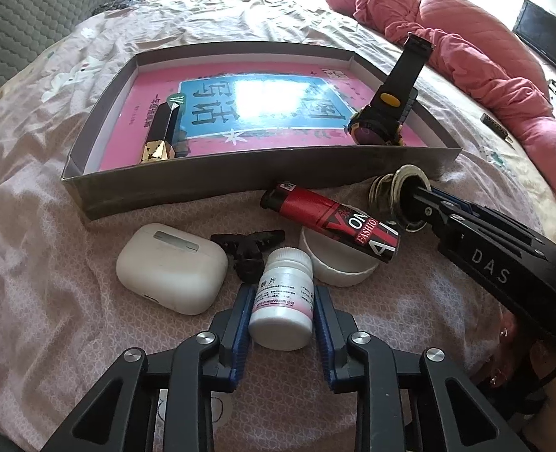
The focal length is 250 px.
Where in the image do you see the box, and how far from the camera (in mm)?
[217,175], 130 mm

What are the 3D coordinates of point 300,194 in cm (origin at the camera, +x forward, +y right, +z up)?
(13.8, 1.2, 1.8)

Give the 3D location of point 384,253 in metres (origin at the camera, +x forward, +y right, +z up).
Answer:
(0.121, 0.056, -0.015)

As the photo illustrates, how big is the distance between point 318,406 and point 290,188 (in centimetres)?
11.8

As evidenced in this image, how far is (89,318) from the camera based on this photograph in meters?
0.09

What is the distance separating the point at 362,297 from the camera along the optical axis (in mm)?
128

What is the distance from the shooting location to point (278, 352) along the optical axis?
0.343 feet

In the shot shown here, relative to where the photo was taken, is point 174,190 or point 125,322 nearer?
point 125,322

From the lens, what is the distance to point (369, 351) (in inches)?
2.62

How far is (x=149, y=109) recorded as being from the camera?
18.8 centimetres

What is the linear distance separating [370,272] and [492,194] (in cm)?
21.5

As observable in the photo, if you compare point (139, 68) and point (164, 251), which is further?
point (139, 68)

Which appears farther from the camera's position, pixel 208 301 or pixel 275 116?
pixel 275 116

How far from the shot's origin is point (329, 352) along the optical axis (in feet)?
0.23

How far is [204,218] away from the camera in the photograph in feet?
0.46

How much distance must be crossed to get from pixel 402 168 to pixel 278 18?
1.964ft

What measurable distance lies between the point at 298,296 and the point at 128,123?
0.20 meters

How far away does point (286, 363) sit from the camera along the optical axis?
0.336ft

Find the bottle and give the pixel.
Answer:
(284, 296)
